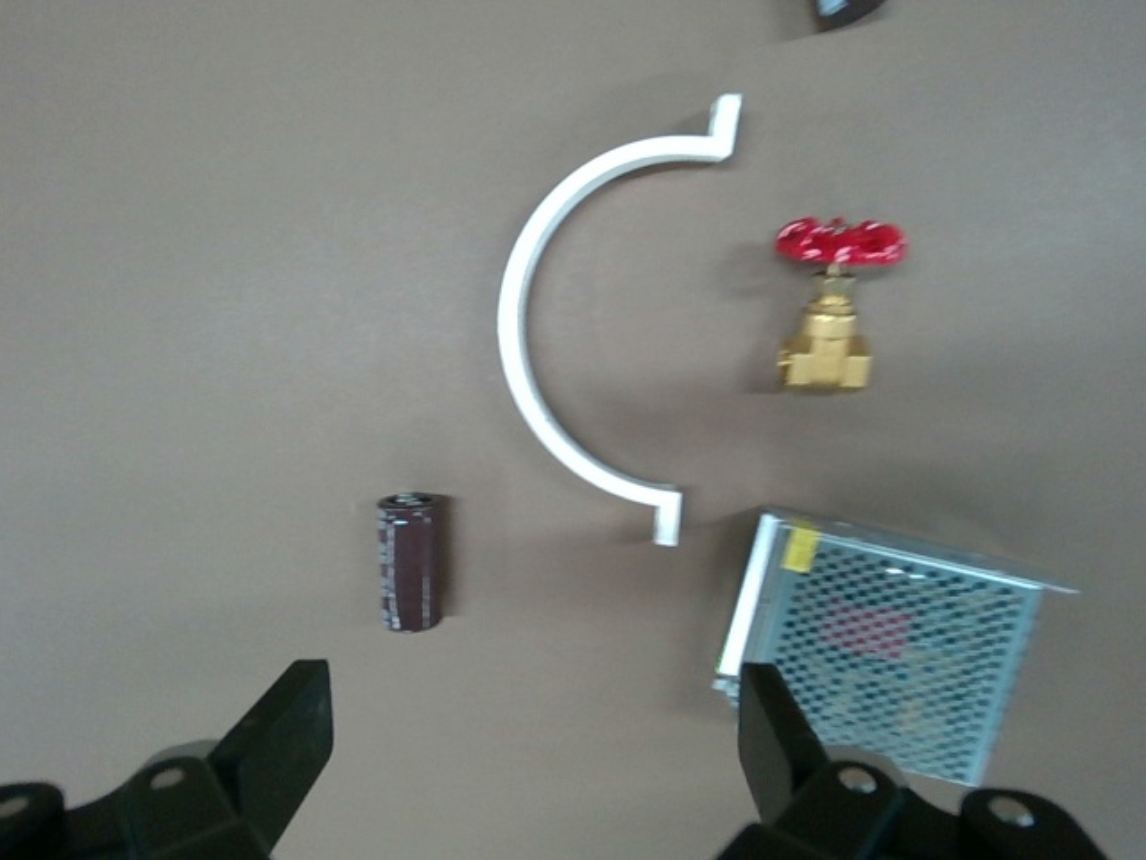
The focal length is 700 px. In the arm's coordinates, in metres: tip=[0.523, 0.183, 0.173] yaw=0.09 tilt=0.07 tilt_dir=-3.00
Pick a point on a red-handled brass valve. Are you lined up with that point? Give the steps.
Red-handled brass valve: pixel (826, 357)
Spot straight below the gripper: (583, 530)
Offset right in the picture ≈ 0.110 m
Offset up in the picture ≈ 0.082 m
Picture right, in the arm's axes = (cos(yaw), sin(yaw)) = (cos(0.09), sin(0.09)) = (0.996, 0.090)
Picture up, in the arm's axes = (-sin(yaw), cos(yaw)) = (-0.090, 0.996)
Move = offset right × picture right + offset up × picture up = 0.110 × (0.996, 0.090) + 0.082 × (-0.090, 0.996) = (0.102, 0.092) m
New position = tip + move = (0.523, 0.183) + (0.102, 0.092) = (0.625, 0.275) m
Distance to move = √(0.102² + 0.092²) = 0.137 m
Lined up (within 0.02 m)? 0.137 ≥ 0.02, so no
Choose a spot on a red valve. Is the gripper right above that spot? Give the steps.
Red valve: pixel (869, 242)
Spot straight below the gripper: (583, 530)
Offset right in the picture ≈ 0.120 m
Offset up in the picture ≈ 0.128 m
Picture right, in the arm's axes = (cos(yaw), sin(yaw)) = (cos(0.09), sin(0.09)) = (0.996, 0.090)
Picture up, in the arm's axes = (-sin(yaw), cos(yaw)) = (-0.090, 0.996)
Move = offset right × picture right + offset up × picture up = 0.120 × (0.996, 0.090) + 0.128 × (-0.090, 0.996) = (0.108, 0.138) m
New position = tip + move = (0.523, 0.183) + (0.108, 0.138) = (0.631, 0.321) m
Distance to move = √(0.108² + 0.138²) = 0.175 m
Lined up (within 0.02 m)? 0.175 ≥ 0.02, so no
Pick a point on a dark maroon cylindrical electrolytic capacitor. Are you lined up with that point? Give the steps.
Dark maroon cylindrical electrolytic capacitor: pixel (412, 518)
Spot straight below the gripper: (583, 530)
Offset right in the picture ≈ -0.077 m
Offset up in the picture ≈ 0.011 m
Picture right, in the arm's axes = (cos(yaw), sin(yaw)) = (cos(0.09), sin(0.09)) = (0.996, 0.090)
Picture up, in the arm's axes = (-sin(yaw), cos(yaw)) = (-0.090, 0.996)
Move = offset right × picture right + offset up × picture up = -0.077 × (0.996, 0.090) + 0.011 × (-0.090, 0.996) = (-0.078, 0.004) m
New position = tip + move = (0.523, 0.183) + (-0.078, 0.004) = (0.445, 0.187) m
Distance to move = √((-0.078)² + 0.004²) = 0.078 m
Lined up (within 0.02 m)? 0.078 ≥ 0.02, so no
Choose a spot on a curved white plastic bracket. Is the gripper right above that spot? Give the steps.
Curved white plastic bracket: pixel (713, 147)
Spot straight below the gripper: (583, 530)
Offset right in the picture ≈ 0.060 m
Offset up in the picture ≈ 0.171 m
Picture right, in the arm's axes = (cos(yaw), sin(yaw)) = (cos(0.09), sin(0.09)) = (0.996, 0.090)
Picture up, in the arm's axes = (-sin(yaw), cos(yaw)) = (-0.090, 0.996)
Move = offset right × picture right + offset up × picture up = 0.060 × (0.996, 0.090) + 0.171 × (-0.090, 0.996) = (0.044, 0.176) m
New position = tip + move = (0.523, 0.183) + (0.044, 0.176) = (0.567, 0.359) m
Distance to move = √(0.044² + 0.176²) = 0.181 m
Lined up (within 0.02 m)? 0.181 ≥ 0.02, so no
